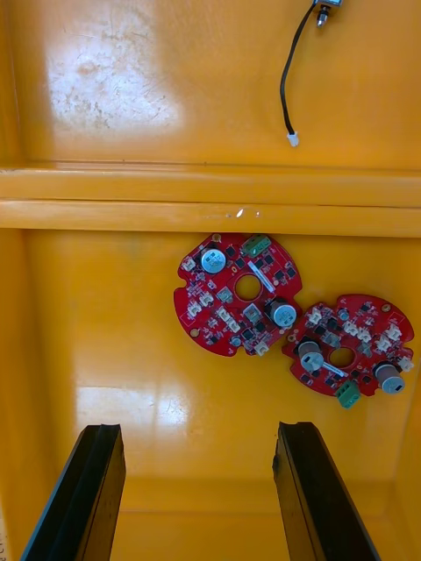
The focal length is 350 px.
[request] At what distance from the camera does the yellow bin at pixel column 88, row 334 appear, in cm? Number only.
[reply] 26.6
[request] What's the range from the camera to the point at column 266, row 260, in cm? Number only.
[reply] 24.4
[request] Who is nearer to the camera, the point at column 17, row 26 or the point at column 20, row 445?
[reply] point at column 17, row 26
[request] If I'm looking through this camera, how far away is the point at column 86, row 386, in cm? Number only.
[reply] 27.9
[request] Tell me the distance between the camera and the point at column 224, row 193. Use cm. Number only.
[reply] 17.5
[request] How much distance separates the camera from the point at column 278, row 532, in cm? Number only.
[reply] 30.3
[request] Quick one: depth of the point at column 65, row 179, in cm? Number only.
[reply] 17.4
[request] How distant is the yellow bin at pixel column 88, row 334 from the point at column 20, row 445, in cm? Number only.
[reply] 9.6
